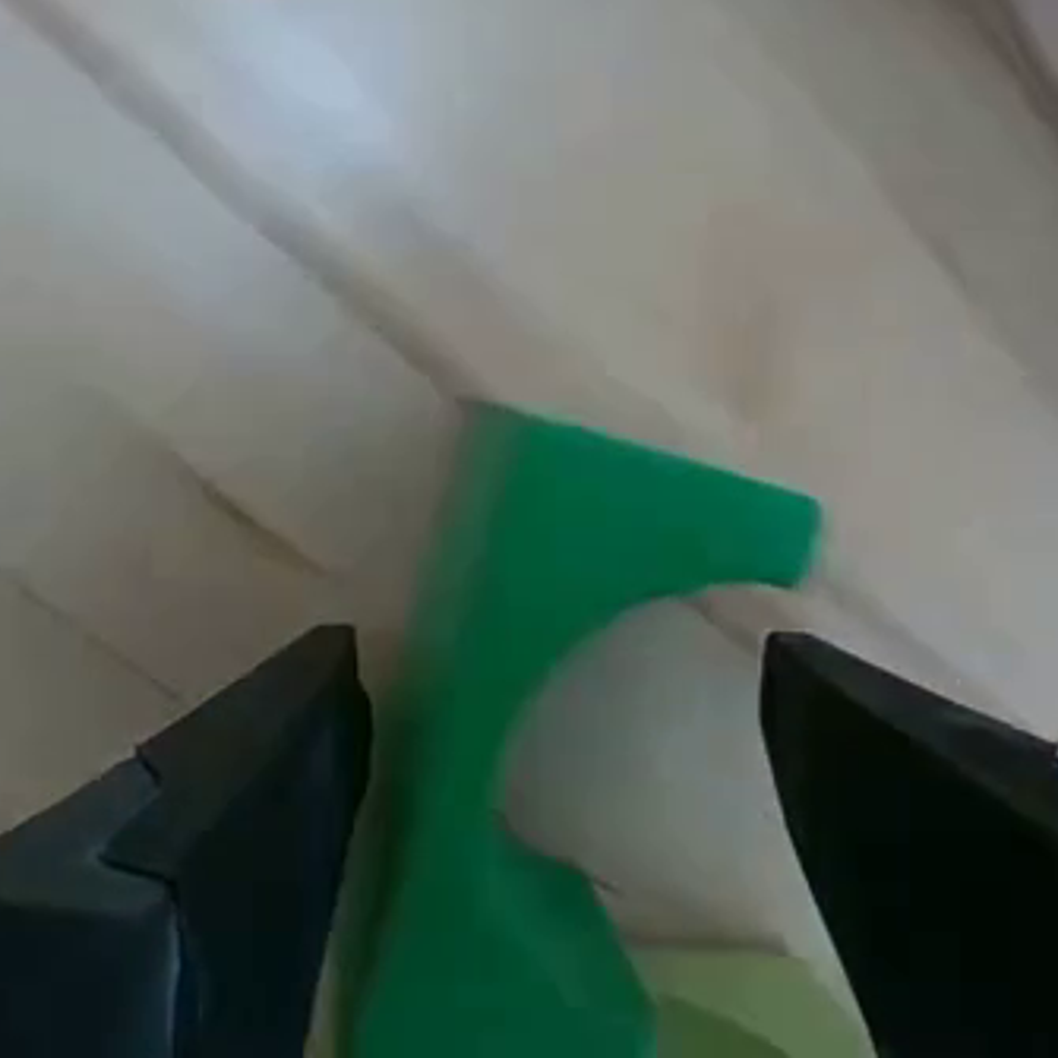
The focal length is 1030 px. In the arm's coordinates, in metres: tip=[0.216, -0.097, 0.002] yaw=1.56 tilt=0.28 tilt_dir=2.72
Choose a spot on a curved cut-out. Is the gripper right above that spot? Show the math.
Curved cut-out: pixel (598, 525)
Going straight down, the gripper lands at: (556, 645)
Error right in the image ~ -0.002 m
Error up in the image ~ 0.018 m
Image right, in the arm's axes = (cos(yaw), sin(yaw)) = (cos(1.56), sin(1.56)) = (0.011, 1.000)
Image up, in the arm's axes = (-sin(yaw), cos(yaw)) = (-1.000, 0.011)
Move = error right * image right + error up * image up = -0.002 * (0.011, 1.000) + 0.018 * (-1.000, 0.011) = (-0.018, -0.002) m
Target = tip + move = (0.216, -0.097) + (-0.018, -0.002) = (0.198, -0.099) m
Distance to move = sqrt((-0.018)**2 + (-0.002)**2) = 0.018 m
Lined up (within 0.02 m)? 0.018 < 0.02, so yes
